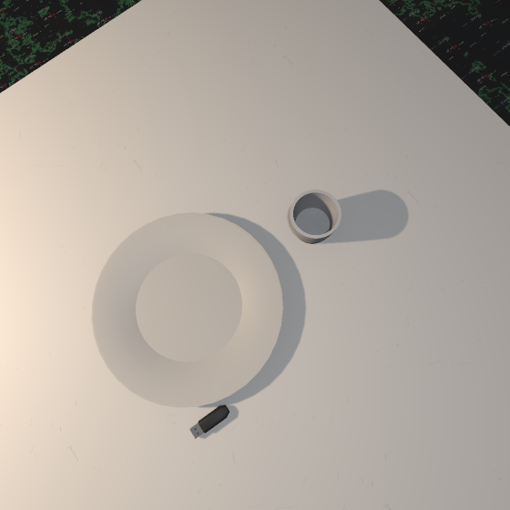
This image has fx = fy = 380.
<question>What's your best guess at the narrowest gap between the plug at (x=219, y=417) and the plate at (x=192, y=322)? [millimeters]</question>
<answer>12 millimetres</answer>
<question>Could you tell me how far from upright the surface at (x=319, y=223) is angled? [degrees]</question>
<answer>90 degrees</answer>
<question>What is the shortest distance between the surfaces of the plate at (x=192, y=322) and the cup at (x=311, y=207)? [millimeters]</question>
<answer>41 millimetres</answer>
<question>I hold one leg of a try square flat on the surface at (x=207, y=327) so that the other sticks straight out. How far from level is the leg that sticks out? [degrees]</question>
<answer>90 degrees</answer>
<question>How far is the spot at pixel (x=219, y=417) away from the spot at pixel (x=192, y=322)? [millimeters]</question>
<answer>111 millimetres</answer>
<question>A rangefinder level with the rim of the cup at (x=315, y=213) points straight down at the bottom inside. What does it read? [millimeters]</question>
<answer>40 millimetres</answer>
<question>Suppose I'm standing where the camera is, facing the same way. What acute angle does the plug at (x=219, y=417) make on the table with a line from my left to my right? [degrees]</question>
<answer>35 degrees</answer>
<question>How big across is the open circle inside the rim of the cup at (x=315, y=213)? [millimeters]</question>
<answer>50 millimetres</answer>
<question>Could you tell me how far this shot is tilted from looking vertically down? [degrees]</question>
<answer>13 degrees</answer>
